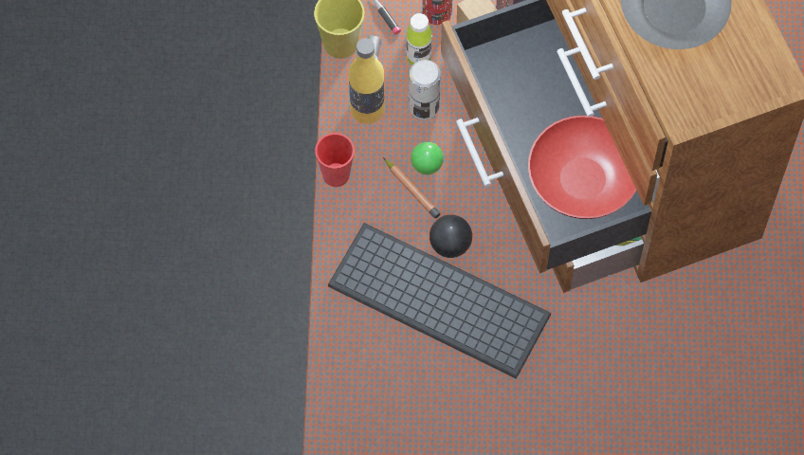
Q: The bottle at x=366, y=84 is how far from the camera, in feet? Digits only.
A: 13
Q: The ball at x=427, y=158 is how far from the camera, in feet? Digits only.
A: 13
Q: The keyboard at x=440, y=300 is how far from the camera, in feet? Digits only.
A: 13
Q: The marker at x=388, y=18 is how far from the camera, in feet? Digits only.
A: 14
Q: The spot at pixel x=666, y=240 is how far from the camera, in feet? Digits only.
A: 13
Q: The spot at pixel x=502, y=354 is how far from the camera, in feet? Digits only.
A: 13
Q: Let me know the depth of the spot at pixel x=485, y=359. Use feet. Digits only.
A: 13
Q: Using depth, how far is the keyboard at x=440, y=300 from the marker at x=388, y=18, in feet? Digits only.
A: 2
